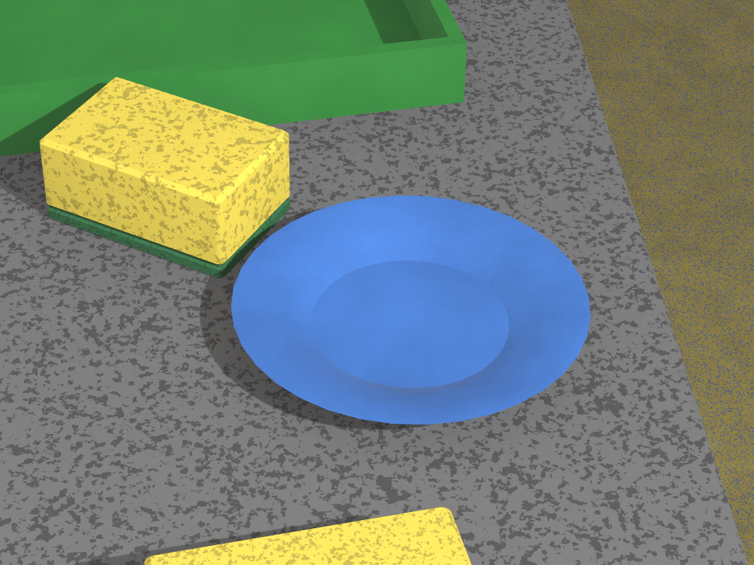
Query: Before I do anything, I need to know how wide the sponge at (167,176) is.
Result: 6.8 cm wide.
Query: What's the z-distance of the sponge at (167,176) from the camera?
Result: The camera is 75.2 cm from the sponge at (167,176).
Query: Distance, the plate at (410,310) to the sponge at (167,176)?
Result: 11.1 cm or so.
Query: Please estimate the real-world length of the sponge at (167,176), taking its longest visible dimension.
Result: around 10.4 cm
